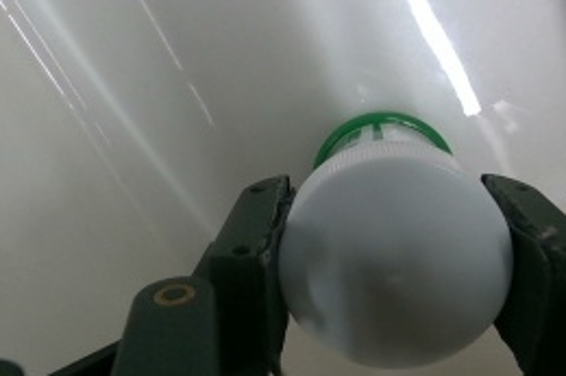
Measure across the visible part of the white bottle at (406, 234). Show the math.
True span: about 4.0 cm
Opposite edges: (342, 352), (450, 156)
Span in pixels = sqrt((450 - 342)^2 + (352 - 156)^2) = 224 px
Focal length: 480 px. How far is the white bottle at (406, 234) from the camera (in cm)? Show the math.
Depth = focal length * true span / span in pixels = 480 * 4.0 / 224 = 8.6 cm
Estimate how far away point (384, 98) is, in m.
0.13
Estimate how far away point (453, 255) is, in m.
0.08
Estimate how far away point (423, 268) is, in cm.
8.1
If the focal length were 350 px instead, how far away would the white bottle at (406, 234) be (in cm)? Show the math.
Depth = focal length * true span / span in pixels = 350 * 4.0 / 224 = 6.2 cm
